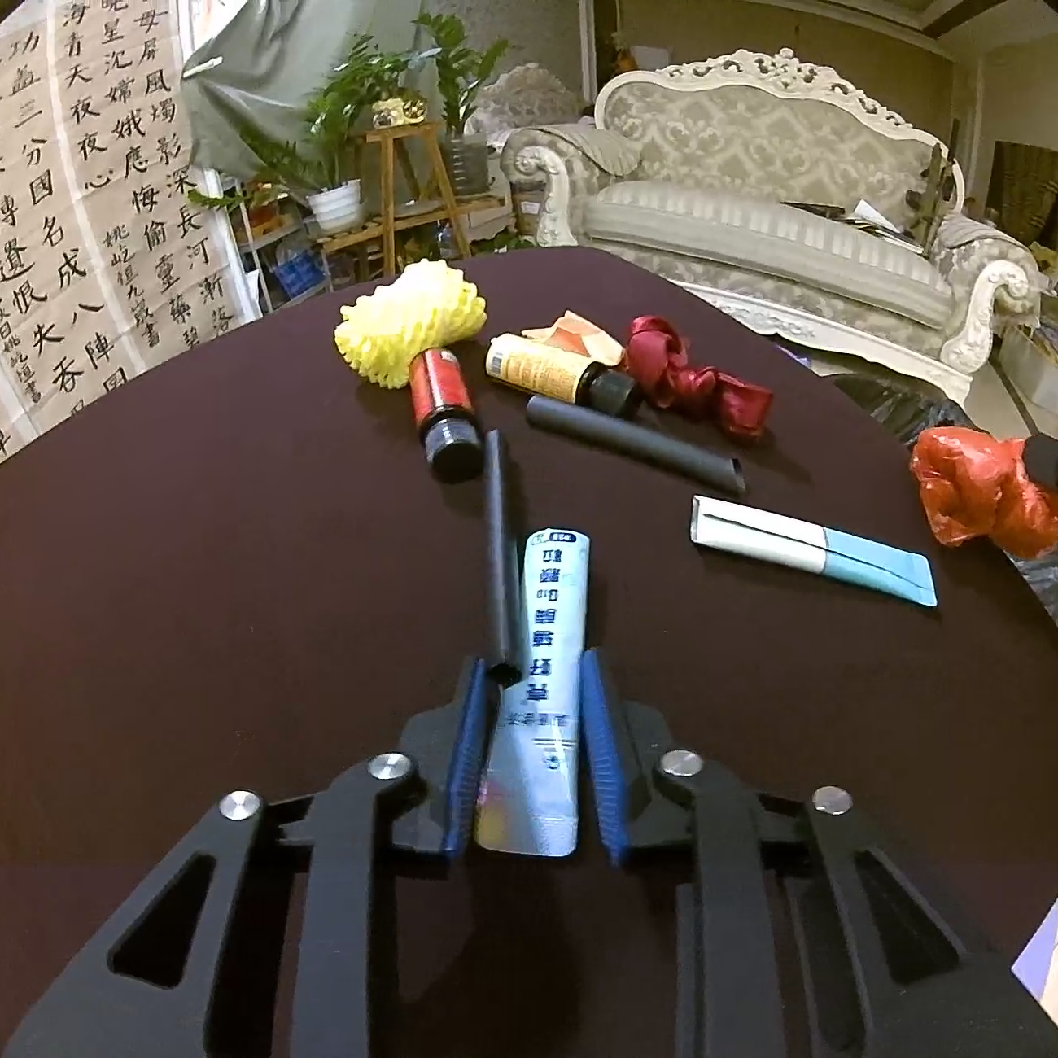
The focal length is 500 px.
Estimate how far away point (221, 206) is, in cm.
78.4
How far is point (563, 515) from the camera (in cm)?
16.7
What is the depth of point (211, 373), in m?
0.272
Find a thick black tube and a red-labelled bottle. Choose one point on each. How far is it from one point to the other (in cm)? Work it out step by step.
Thick black tube: pixel (556, 417), depth ≈ 19.4 cm
Red-labelled bottle: pixel (443, 405), depth ≈ 18.0 cm
Gap across the image ≈ 4.3 cm
Depth gap = 19.4 - 18.0 = 1.4 cm
Distance = sqrt(gap across the image^2 + depth gap^2) = sqrt(4.3^2 + 1.4^2) = 4.5 cm
